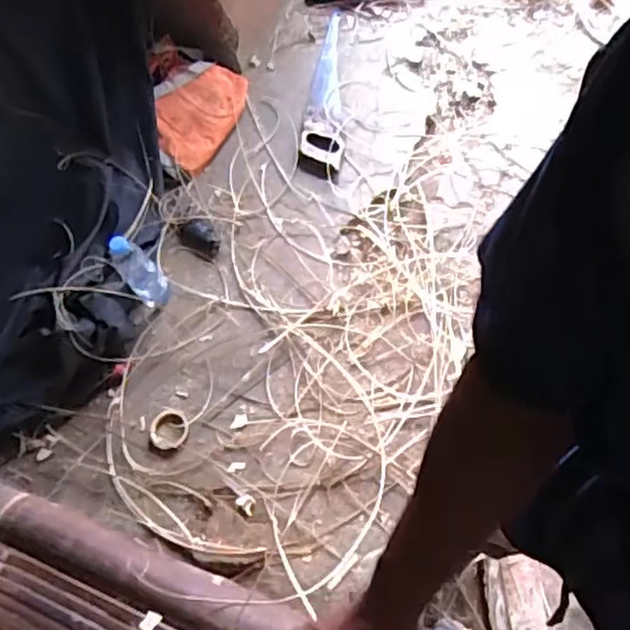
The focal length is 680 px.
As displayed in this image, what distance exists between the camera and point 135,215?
5.134 ft

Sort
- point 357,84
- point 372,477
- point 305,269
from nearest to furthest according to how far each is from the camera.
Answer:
point 372,477 < point 305,269 < point 357,84

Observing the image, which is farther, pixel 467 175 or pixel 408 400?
pixel 467 175

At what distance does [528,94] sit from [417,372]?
77.7cm

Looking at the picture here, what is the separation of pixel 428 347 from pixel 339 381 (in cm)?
19.4

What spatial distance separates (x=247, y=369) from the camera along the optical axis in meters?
1.44

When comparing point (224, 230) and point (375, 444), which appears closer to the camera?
point (375, 444)

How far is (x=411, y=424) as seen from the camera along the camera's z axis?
4.438 feet

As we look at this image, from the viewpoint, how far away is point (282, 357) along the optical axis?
4.692 ft

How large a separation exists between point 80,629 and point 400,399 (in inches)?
26.62

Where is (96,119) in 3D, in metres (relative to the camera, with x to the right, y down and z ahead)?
(-0.494, -0.449, 1.553)

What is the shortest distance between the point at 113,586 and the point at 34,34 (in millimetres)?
1131

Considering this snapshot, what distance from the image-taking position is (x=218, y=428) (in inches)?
55.17

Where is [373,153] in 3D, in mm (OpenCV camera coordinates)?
(141, -387, 1589)

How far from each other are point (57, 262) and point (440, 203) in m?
0.87

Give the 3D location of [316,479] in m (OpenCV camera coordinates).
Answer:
(0.006, 0.311, 1.331)

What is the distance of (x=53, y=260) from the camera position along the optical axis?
156.6cm

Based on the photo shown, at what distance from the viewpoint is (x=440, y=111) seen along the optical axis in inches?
64.84

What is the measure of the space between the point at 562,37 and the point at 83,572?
1.59m

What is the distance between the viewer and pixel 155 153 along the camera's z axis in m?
1.61

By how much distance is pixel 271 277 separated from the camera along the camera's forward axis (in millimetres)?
1507

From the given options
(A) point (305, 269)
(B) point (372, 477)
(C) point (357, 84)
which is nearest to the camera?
(B) point (372, 477)

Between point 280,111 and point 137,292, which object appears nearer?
point 137,292
